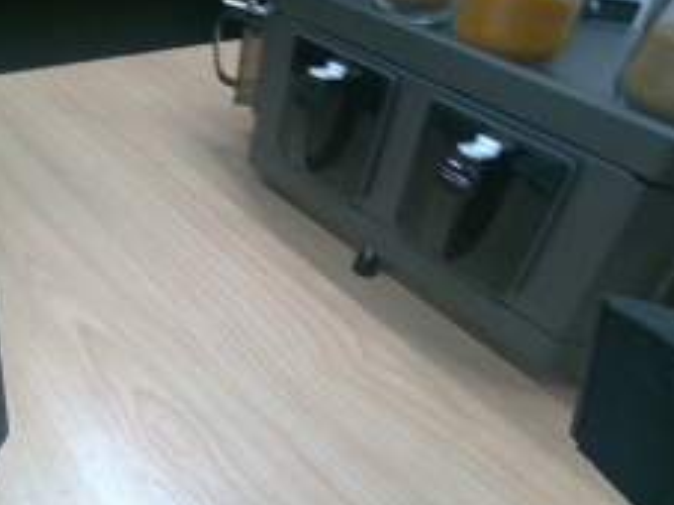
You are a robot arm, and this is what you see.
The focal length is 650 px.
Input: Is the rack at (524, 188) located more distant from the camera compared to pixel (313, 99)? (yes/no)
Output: no
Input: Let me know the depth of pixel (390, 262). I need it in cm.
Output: about 39.4 centimeters
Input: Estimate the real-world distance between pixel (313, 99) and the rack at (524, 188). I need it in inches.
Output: about 5.1 inches
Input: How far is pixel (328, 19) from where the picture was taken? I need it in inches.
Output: about 15.0 inches
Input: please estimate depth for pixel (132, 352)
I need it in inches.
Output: about 12.5 inches
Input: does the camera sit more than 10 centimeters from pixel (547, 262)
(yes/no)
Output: yes
